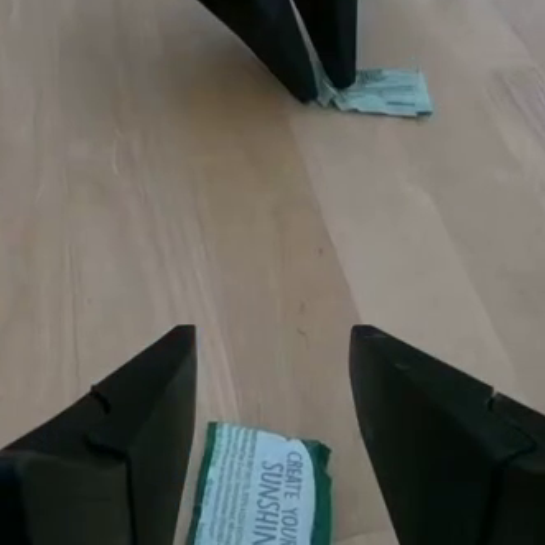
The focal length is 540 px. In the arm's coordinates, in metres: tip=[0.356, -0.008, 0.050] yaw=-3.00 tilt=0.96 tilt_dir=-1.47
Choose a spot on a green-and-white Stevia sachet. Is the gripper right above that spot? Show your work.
Green-and-white Stevia sachet: pixel (262, 493)
Going straight down, the gripper lands at: (246, 429)
Error right in the image ~ 0.004 m
Error up in the image ~ -0.017 m
Image right, in the arm's axes = (cos(yaw), sin(yaw)) = (cos(-3.00), sin(-3.00)) = (-0.990, -0.141)
Image up, in the arm's axes = (-sin(yaw), cos(yaw)) = (0.141, -0.990)
Move = error right * image right + error up * image up = 0.004 * (-0.990, -0.141) + (-0.017) * (0.141, -0.990) = (-0.006, 0.016) m
Target = tip + move = (0.356, -0.008) + (-0.006, 0.016) = (0.350, 0.008) m
Distance to move = sqrt((-0.006)**2 + 0.016**2) = 0.017 m
Lined up (within 0.02 m)? 0.017 < 0.02, so yes
